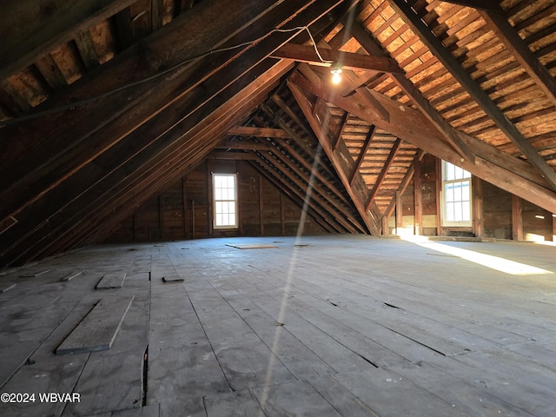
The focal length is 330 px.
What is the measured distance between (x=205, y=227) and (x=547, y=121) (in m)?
9.04

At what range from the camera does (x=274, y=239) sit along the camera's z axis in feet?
29.9

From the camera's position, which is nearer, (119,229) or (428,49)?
(428,49)

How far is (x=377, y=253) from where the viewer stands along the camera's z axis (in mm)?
5023

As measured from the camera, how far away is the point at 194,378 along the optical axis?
1165 millimetres

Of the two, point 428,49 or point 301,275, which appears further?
point 428,49

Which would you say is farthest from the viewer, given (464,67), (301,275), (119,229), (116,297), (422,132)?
(119,229)

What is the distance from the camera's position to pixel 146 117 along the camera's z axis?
7.16ft

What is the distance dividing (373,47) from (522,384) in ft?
14.7

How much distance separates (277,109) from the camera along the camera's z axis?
729cm

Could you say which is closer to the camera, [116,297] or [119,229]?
[116,297]

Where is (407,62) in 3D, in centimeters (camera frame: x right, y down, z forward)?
(175, -196, 443)

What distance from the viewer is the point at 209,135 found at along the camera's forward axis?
5461 mm

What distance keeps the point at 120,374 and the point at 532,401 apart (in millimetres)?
1368

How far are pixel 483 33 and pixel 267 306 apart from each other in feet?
12.0

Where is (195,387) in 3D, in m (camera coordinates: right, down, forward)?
(-0.28, 0.60, 1.10)

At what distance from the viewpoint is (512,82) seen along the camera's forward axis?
3.75 metres

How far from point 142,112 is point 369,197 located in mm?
6445

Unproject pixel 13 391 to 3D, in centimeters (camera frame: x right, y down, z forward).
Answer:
(-89, 61, 110)

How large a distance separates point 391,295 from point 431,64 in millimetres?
3356

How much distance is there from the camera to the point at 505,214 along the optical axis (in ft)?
21.6

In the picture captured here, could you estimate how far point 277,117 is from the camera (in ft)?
23.9

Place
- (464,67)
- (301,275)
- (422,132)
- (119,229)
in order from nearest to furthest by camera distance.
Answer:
1. (301,275)
2. (464,67)
3. (422,132)
4. (119,229)
